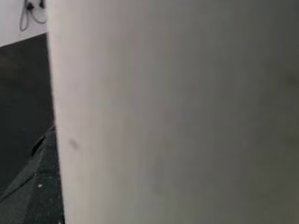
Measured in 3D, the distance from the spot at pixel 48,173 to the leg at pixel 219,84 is 1.7 inches.
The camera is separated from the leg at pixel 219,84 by 1.7 inches.
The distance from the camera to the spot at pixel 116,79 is 1.8 inches.
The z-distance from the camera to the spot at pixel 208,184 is 2.0 inches.
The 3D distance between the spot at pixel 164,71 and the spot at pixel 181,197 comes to 0.7 inches.
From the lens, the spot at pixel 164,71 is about 1.7 inches away.
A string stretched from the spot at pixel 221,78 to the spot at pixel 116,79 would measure 0.5 inches.
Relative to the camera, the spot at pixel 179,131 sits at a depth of 1.9 inches.
